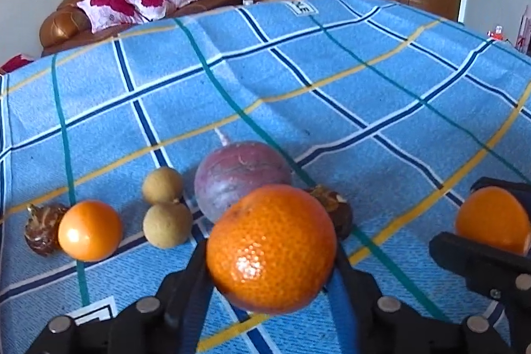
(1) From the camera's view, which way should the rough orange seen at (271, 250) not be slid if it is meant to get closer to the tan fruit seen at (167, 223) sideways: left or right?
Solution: right
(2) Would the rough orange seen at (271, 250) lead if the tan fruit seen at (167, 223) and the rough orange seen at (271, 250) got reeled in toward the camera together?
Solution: yes
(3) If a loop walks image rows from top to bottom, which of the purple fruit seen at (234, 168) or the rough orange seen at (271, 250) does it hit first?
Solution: the purple fruit
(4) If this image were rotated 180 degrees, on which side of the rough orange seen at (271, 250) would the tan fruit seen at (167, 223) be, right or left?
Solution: right
